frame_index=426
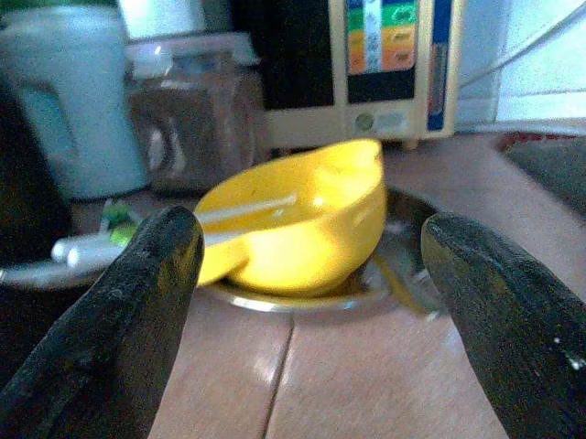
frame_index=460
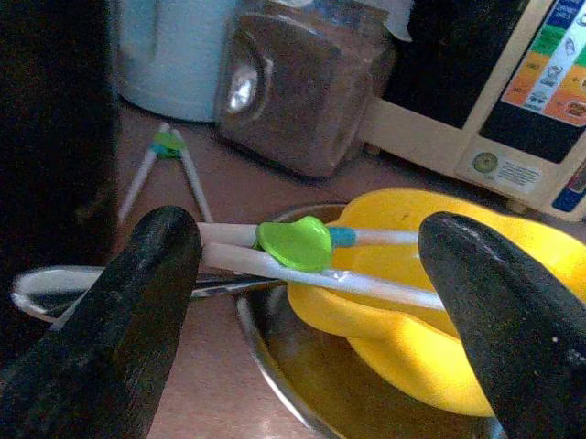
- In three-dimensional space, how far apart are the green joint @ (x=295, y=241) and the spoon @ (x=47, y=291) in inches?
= 3.1
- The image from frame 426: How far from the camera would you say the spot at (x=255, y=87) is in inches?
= 14.6
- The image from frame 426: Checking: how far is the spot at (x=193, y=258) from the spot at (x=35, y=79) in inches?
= 14.4
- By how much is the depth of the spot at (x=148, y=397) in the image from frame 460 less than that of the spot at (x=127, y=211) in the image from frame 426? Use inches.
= 11.3
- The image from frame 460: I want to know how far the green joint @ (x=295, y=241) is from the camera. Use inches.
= 5.6
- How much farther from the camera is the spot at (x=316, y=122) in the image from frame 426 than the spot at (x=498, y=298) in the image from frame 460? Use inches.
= 13.8
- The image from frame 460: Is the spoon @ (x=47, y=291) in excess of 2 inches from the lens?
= Yes
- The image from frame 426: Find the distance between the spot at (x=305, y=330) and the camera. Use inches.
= 7.7
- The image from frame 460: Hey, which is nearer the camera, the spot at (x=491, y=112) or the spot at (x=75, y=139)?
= spot at (x=75, y=139)
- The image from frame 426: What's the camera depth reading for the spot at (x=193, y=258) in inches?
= 3.6
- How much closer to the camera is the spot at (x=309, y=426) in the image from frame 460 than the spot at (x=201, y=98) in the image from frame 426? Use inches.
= 7.5
